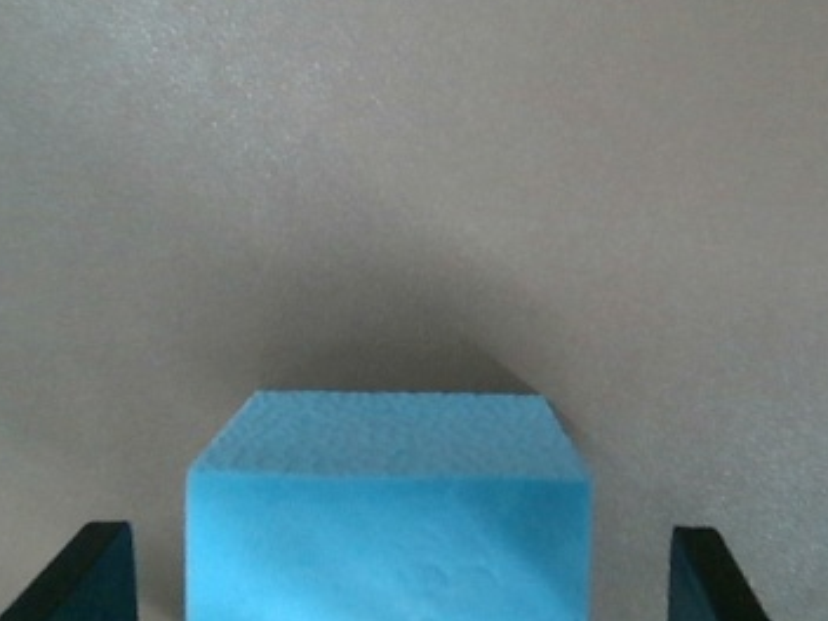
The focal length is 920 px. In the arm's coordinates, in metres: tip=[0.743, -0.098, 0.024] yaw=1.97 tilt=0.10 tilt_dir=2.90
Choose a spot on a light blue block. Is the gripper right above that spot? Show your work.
Light blue block: at (386, 546)
Where the gripper would land: (401, 585)
Gap right in the picture: about -0.002 m
Gap up in the picture: about 0.019 m
Picture right, in the arm's axes = (cos(yaw), sin(yaw)) = (cos(1.97), sin(1.97)) = (-0.389, 0.921)
Picture up, in the arm's axes = (-sin(yaw), cos(yaw)) = (-0.921, -0.389)
Move = gap right * picture right + gap up * picture up = -0.002 * (-0.389, 0.921) + 0.019 * (-0.921, -0.389) = (-0.017, -0.009) m
Goal = tip + move = (0.743, -0.098) + (-0.017, -0.009) = (0.726, -0.107) m
Length of the move = sqrt((-0.017)^2 + (-0.009)^2) = 0.019 m
Lined up (within 0.02 m)? 0.019 < 0.02, so yes
